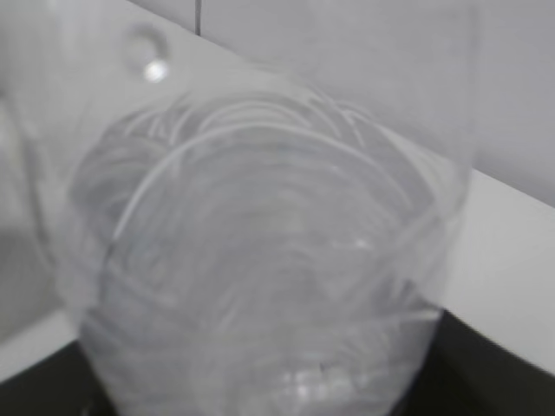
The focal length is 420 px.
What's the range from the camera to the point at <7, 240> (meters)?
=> 0.235 m
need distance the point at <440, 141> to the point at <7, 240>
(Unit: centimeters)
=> 31.8 cm
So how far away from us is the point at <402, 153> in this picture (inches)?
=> 13.4 in
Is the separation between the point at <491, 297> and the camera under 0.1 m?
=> Nope
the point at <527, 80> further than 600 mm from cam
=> Nope
